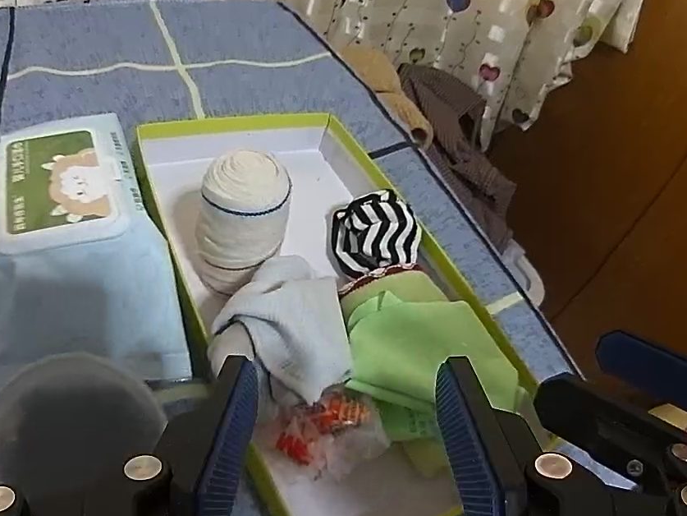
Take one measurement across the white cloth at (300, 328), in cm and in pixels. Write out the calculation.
Actual span: about 5.5 cm
Endpoints: (227, 304), (348, 344)
Apparent span = sqrt((348 - 227)^2 + (344 - 304)^2) = 127 px
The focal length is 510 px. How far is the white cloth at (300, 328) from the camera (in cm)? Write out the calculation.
Distance = focal length * actual span / apparent span = 510 * 5.5 / 127 = 22.1 cm
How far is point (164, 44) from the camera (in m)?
0.455
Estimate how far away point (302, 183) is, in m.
0.364
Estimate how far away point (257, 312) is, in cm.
20.2
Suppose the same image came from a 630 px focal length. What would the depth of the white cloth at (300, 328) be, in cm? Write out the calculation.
Distance = focal length * actual span / apparent span = 630 * 5.5 / 127 = 27.3 cm
